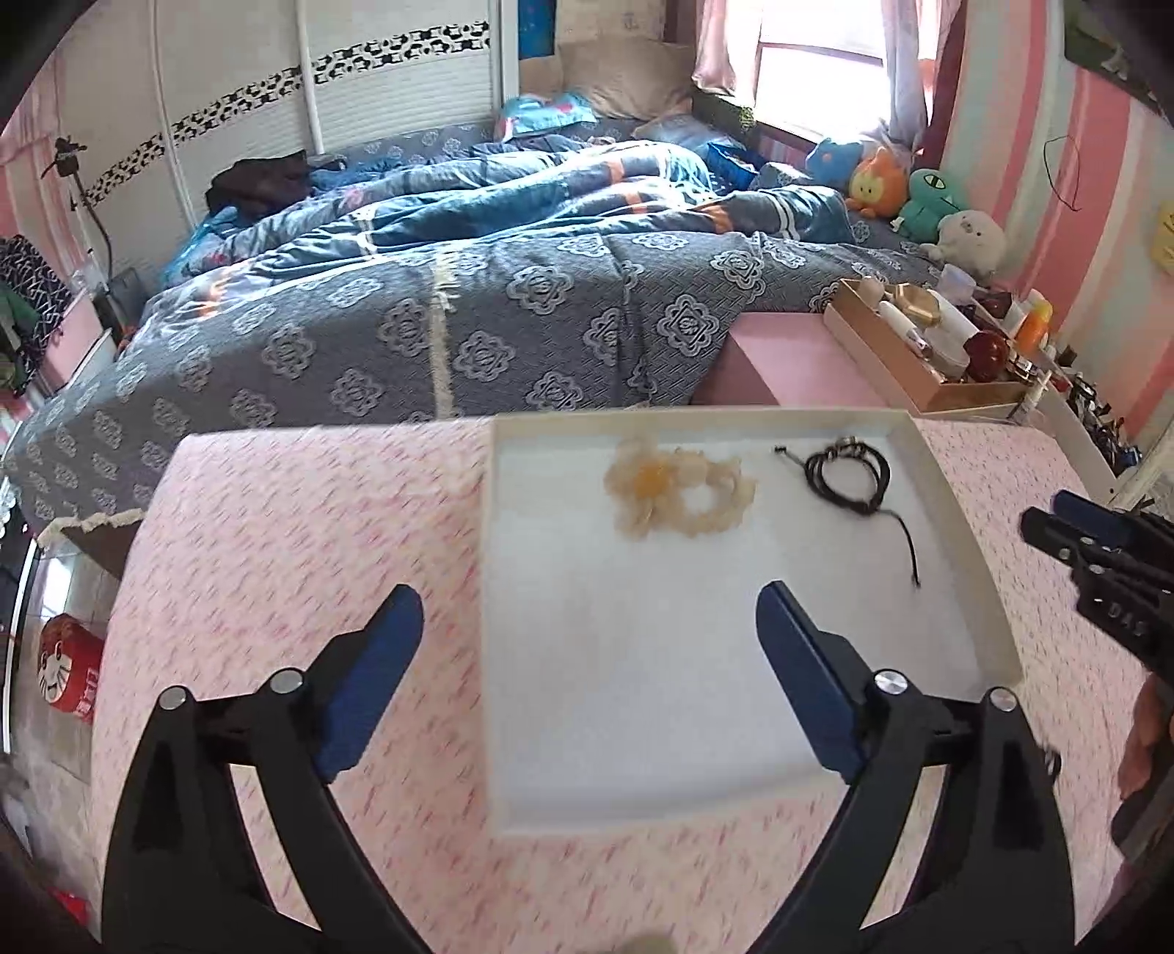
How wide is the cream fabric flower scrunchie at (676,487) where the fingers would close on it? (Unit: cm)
Somewhere near 5.4 cm.

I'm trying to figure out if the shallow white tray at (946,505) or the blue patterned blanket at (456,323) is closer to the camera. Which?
The closer one is the shallow white tray.

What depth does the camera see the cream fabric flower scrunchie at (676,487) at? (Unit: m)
Roughly 0.271 m from the viewpoint.

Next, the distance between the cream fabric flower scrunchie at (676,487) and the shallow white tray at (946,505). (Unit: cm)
Roughly 21.6 cm in a straight line.

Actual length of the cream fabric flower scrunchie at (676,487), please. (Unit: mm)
Probably 89 mm.

